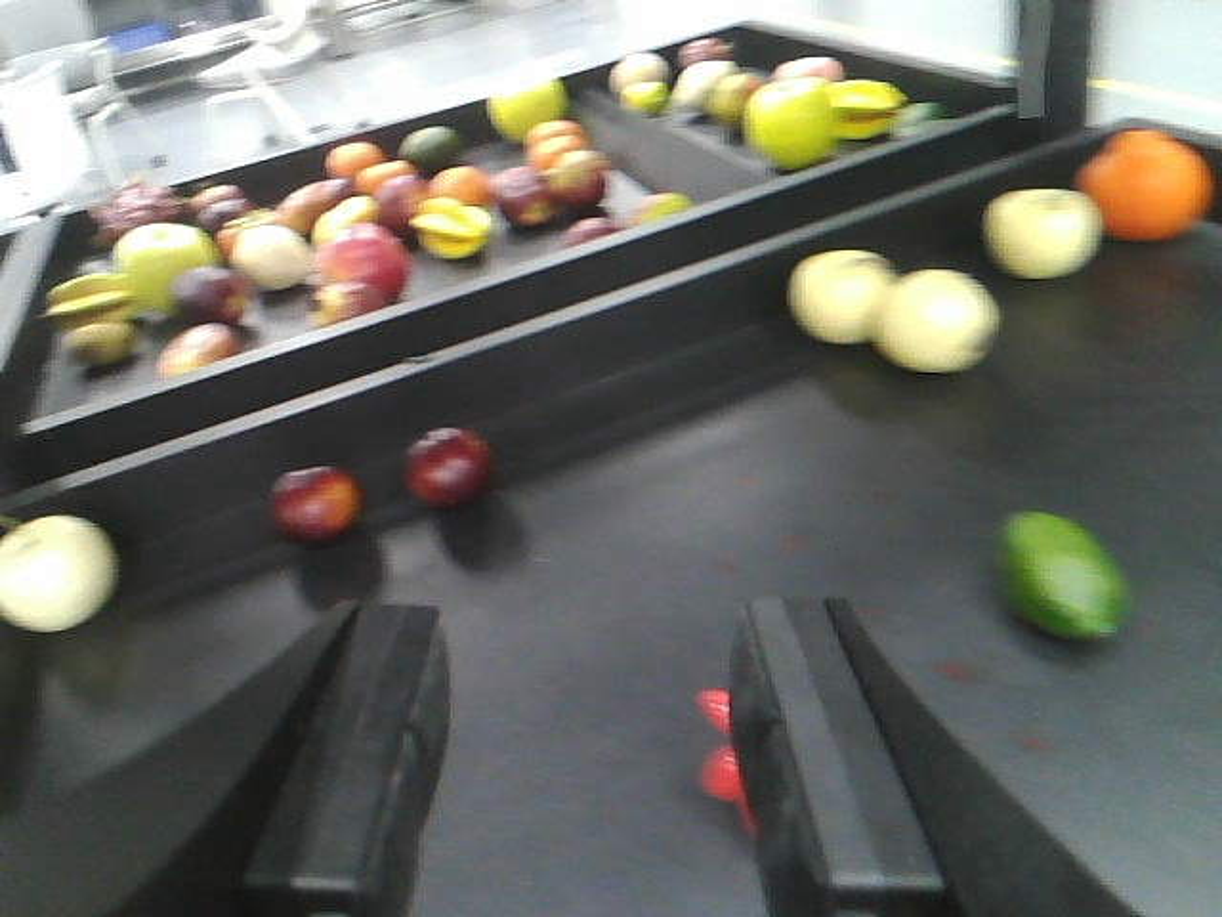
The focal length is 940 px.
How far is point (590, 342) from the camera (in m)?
0.848
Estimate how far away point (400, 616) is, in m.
0.122
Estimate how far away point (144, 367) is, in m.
1.072
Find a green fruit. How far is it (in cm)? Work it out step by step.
Position in the image: (1066, 587)
Edge pixels: (1064, 518), (1064, 637)
Span in the image = 637 - 518 = 119 px
True span ~ 6.7 cm
Distance from the camera = focal length * true span / span in the image = 940 * 6.7 / 119 = 52.9 cm
